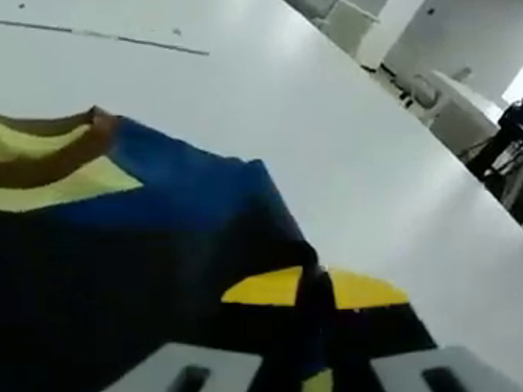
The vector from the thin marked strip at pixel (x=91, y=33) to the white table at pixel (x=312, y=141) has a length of 258 millimeters.
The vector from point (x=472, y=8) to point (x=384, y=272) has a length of 4928 millimeters.
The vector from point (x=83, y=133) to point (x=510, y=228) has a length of 564 millimeters.
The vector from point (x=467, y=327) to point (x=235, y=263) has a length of 200 millimeters.
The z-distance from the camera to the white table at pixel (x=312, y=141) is 328 millimeters.
